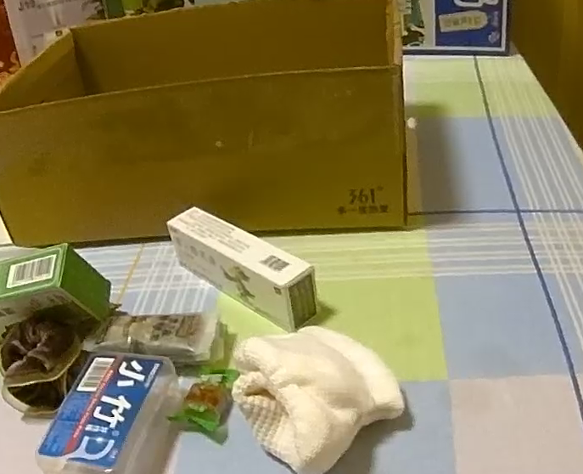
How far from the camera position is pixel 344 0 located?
22.30 inches

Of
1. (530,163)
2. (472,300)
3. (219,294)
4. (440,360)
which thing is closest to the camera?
(440,360)

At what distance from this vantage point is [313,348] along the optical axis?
12.51 inches

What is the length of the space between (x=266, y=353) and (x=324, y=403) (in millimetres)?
40

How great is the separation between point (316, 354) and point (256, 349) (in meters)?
0.029

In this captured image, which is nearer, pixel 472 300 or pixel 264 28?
pixel 472 300

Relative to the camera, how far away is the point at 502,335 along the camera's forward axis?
36.7 centimetres

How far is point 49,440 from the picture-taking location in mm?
300

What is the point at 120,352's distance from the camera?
0.368m

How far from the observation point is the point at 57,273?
0.356m

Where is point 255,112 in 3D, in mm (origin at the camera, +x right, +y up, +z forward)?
(-25, 84, 422)

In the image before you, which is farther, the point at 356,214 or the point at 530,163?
the point at 530,163

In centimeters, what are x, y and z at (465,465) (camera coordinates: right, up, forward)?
(8.6, -11.2, 29.2)

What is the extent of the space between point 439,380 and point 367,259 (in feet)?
0.405

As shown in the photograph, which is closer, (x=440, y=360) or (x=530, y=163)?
(x=440, y=360)

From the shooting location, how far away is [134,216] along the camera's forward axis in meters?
0.485

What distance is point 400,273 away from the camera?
42.6 centimetres

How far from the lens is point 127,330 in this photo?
1.232 feet

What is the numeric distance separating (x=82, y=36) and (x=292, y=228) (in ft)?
1.063

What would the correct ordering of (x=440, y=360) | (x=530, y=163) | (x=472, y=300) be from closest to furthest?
(x=440, y=360), (x=472, y=300), (x=530, y=163)

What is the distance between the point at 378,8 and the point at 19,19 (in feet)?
1.487

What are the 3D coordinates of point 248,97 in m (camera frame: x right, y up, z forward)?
(-0.029, 0.093, 0.415)

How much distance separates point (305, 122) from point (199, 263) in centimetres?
12.1
